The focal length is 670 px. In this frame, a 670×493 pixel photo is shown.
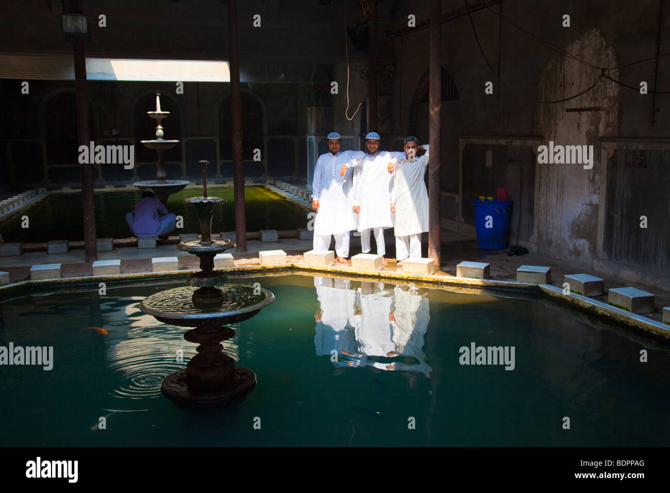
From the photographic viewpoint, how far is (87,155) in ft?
29.5

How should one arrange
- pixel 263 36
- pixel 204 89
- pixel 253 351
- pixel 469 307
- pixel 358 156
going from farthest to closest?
pixel 204 89 → pixel 263 36 → pixel 358 156 → pixel 469 307 → pixel 253 351

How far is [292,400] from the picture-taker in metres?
4.92

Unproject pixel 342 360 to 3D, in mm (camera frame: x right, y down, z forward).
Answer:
(64, 969, 5715)

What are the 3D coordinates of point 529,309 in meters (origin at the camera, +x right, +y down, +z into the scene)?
(2.08, 0.67, 7.16)

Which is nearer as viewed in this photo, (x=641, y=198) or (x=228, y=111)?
(x=641, y=198)

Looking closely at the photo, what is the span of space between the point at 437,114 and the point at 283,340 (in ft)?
12.3

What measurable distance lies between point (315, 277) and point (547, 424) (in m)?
4.75

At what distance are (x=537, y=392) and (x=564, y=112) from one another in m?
4.89

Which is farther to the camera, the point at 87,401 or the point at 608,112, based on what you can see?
the point at 608,112

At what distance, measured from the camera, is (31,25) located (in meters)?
9.93

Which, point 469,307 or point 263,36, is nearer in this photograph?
point 469,307

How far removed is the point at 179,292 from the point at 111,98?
17.3m

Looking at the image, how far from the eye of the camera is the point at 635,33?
7.34 m

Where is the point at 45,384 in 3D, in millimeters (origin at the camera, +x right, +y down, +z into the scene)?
(-2255, 1076, 5215)

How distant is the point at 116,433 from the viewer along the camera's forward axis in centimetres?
438

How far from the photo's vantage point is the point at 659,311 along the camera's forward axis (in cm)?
646

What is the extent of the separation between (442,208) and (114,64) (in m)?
6.36

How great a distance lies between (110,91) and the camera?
20875mm

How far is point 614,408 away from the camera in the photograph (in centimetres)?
469

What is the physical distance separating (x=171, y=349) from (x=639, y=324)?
429 cm

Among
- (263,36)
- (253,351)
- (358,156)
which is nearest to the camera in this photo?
(253,351)

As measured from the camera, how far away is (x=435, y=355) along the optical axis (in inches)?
229
